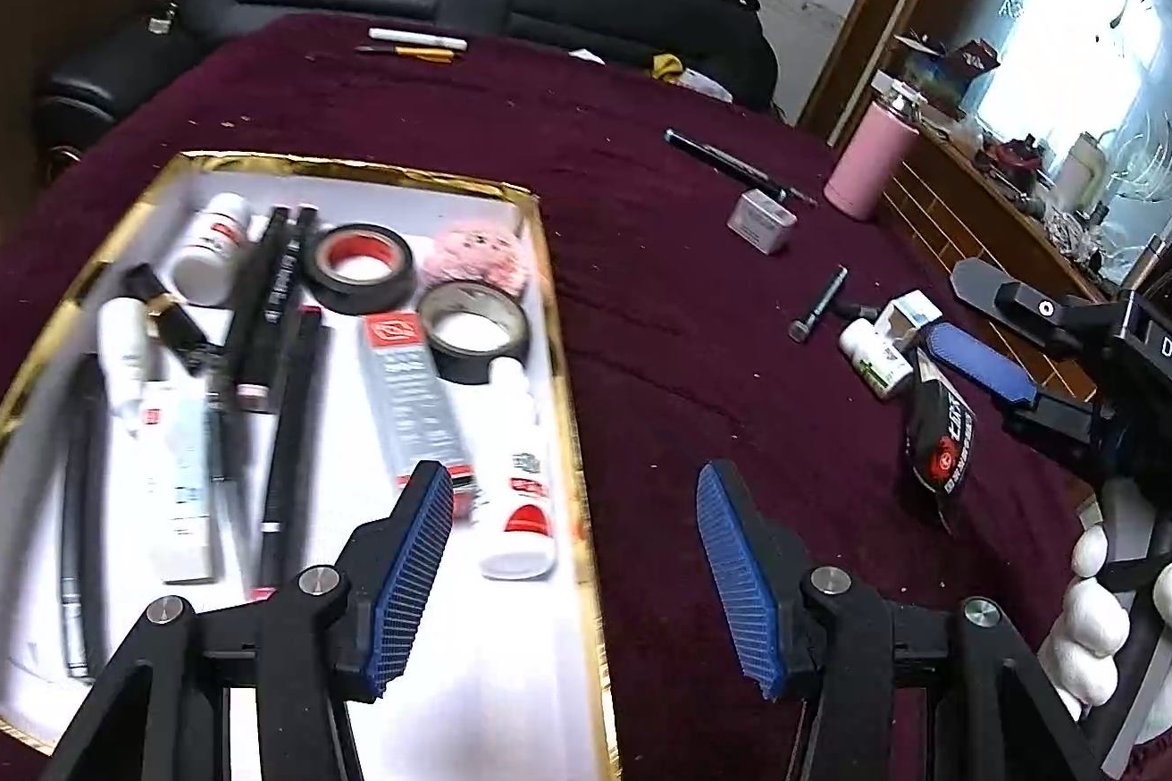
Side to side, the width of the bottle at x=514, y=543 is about 2.3cm.
